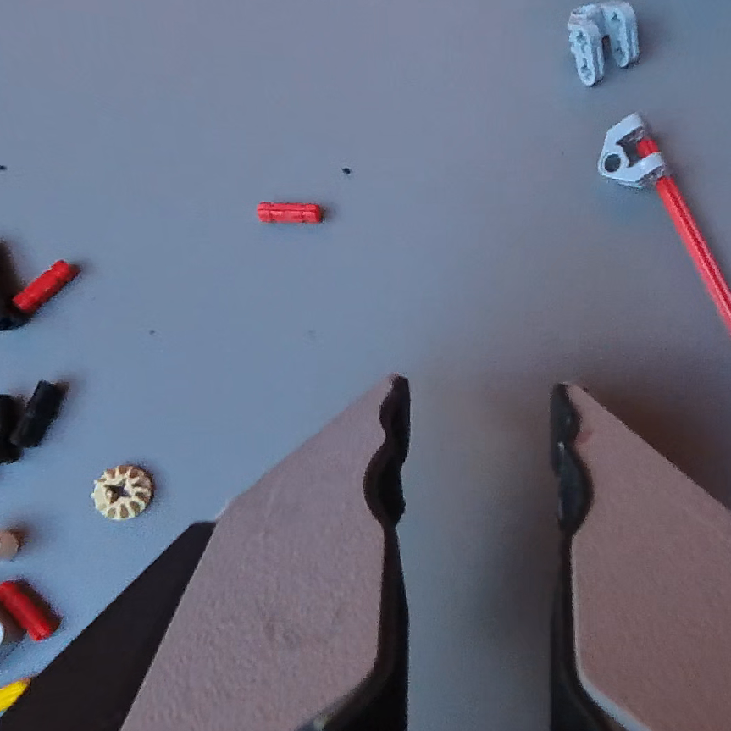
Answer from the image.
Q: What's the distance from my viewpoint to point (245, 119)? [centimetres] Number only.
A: 20.1
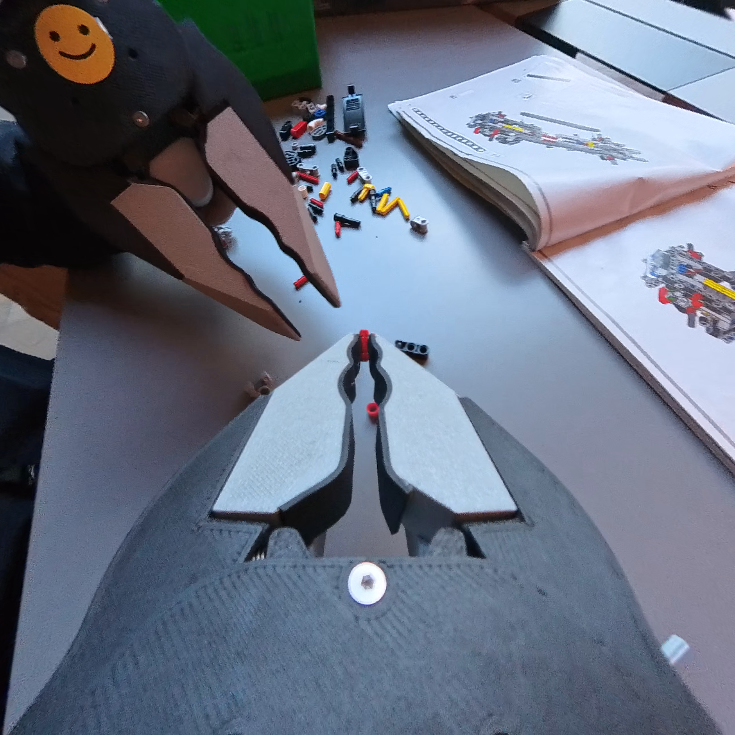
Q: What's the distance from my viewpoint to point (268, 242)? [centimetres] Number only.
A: 27.7
